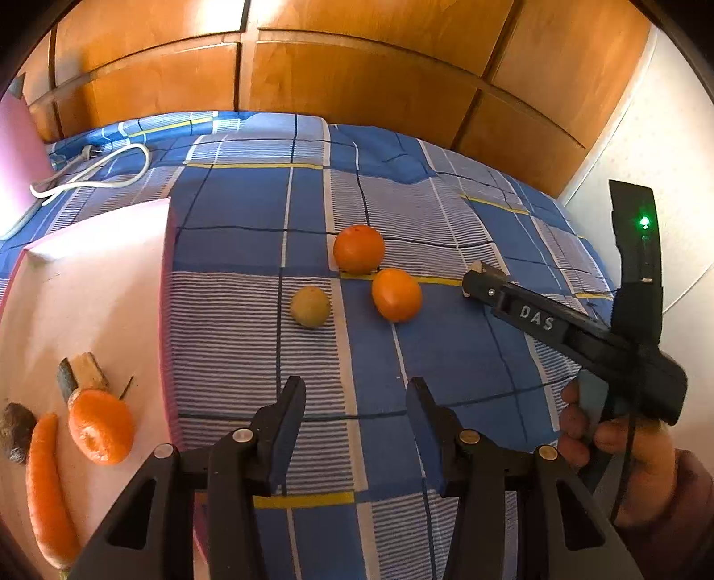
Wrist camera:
For the surface at x=265, y=517 versus the surface at x=438, y=315, closer to the camera is the surface at x=265, y=517.
From where the picture was taken, the surface at x=425, y=153 is about 14.2 inches away.
Seen from the camera, the surface at x=437, y=293 lies at a depth of 8.8 inches.
From the lens, the surface at x=533, y=122 is about 14.5 inches away.
Of the two, the surface at x=276, y=517 and the surface at x=317, y=416, the farther is the surface at x=317, y=416.
Measured point to point, the surface at x=317, y=416 and the surface at x=276, y=517 are 2.5 inches apart.
